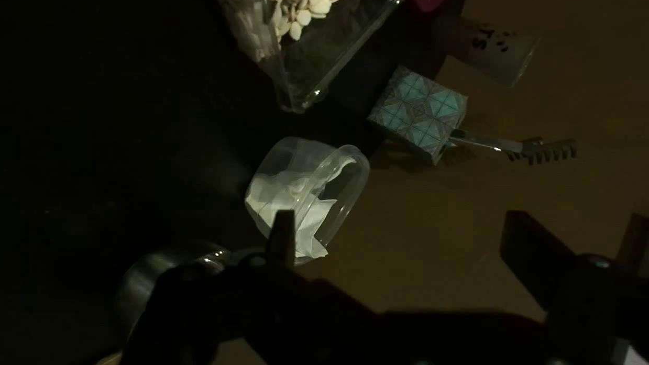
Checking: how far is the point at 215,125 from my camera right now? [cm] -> 34.4
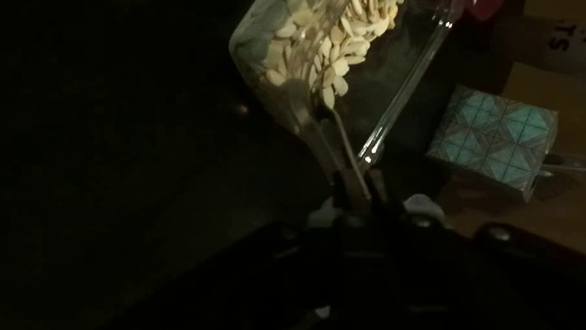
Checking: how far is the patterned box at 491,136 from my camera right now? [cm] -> 61.5
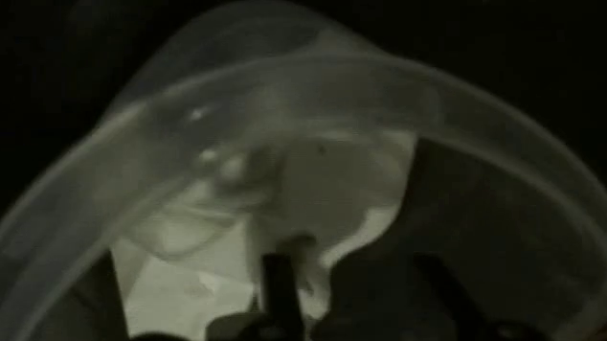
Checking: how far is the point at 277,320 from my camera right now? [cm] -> 13.2
